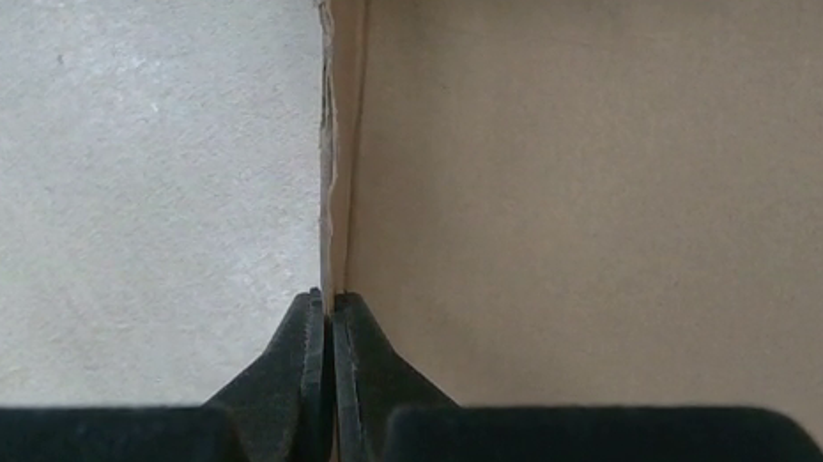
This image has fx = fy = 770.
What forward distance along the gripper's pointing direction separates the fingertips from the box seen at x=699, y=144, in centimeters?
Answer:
3.7 centimeters
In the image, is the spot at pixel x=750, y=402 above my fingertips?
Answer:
no
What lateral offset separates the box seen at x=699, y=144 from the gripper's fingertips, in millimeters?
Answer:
right 83 millimeters
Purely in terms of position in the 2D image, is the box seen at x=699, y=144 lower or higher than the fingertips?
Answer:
higher
